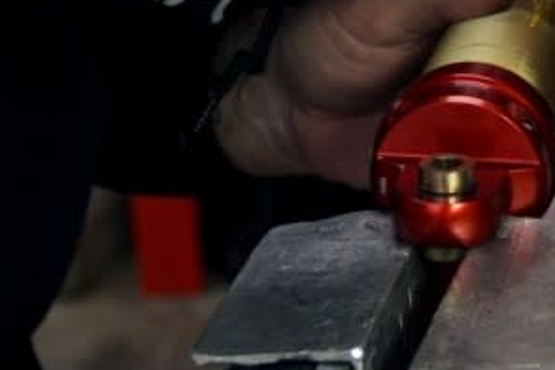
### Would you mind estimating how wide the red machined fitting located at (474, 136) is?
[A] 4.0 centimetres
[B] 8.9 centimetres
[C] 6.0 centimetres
C

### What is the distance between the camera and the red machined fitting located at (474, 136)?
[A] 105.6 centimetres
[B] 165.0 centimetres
A

